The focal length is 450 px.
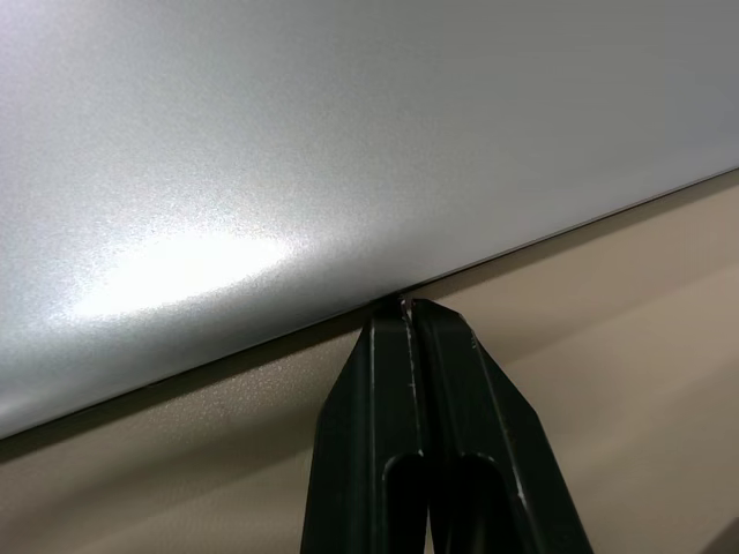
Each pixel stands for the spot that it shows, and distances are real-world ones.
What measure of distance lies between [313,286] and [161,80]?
0.049 metres

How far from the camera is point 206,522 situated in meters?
0.089

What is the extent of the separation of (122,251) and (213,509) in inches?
2.09

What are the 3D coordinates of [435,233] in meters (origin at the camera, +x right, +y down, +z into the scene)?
(0.013, -0.009, 0.092)

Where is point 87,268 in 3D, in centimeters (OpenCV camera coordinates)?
(-4.9, -0.1, 7.8)

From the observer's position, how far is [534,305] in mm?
109

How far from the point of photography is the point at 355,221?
8.8 cm

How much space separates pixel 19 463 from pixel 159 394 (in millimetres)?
25

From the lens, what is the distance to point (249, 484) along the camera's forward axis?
0.091m

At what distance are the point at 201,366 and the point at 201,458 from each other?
0.019 metres

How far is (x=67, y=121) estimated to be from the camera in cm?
8.1

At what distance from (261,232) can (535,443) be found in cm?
5.8

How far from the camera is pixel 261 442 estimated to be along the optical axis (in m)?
0.091

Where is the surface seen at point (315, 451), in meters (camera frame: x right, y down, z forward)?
(-0.008, 0.024, 0.062)

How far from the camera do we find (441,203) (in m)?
0.093

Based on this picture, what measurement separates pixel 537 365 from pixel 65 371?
0.098 meters

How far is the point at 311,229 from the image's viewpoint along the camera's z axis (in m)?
0.086

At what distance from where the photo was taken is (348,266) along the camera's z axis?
0.088 metres
